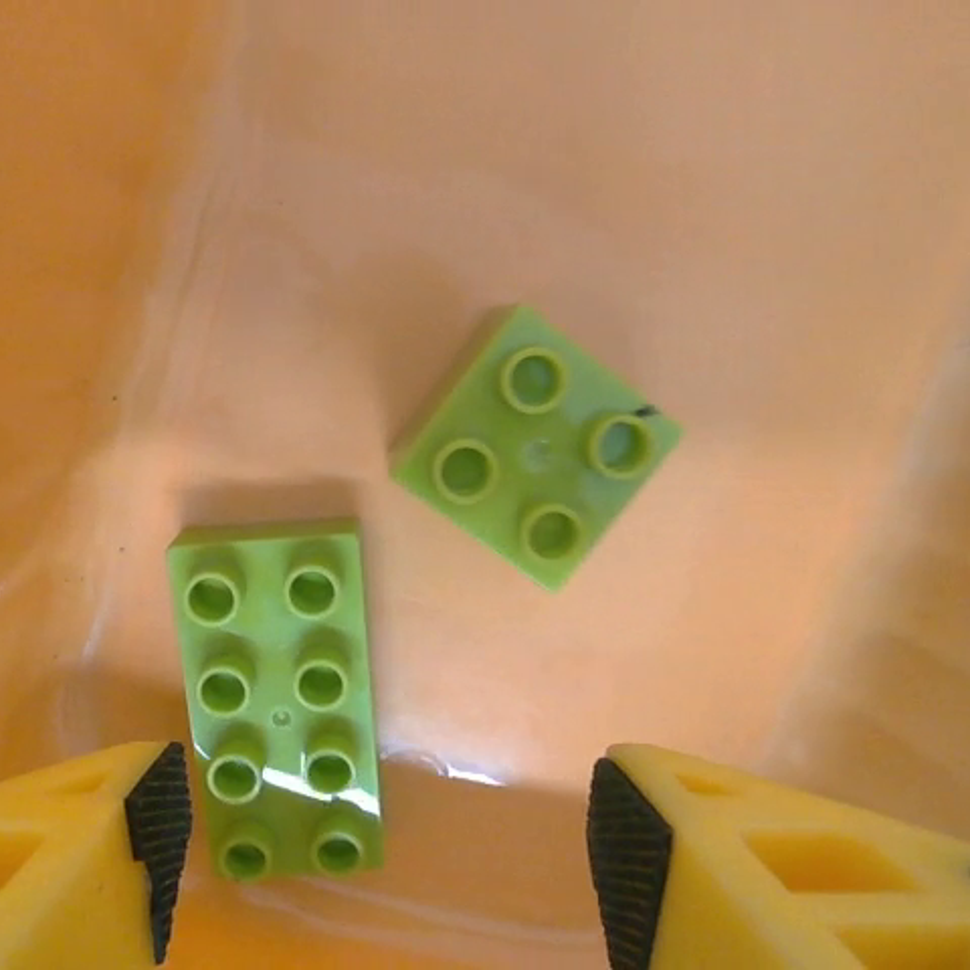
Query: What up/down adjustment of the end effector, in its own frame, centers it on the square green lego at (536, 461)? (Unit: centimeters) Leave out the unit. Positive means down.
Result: -2.5
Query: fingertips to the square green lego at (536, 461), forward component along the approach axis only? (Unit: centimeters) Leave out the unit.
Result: 3.7
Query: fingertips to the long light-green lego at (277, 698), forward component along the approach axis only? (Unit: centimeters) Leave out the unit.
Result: 3.5
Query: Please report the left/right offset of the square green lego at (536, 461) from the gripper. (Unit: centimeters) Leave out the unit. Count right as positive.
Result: 2.1
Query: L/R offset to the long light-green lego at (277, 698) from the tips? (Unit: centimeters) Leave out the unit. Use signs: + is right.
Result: -1.9
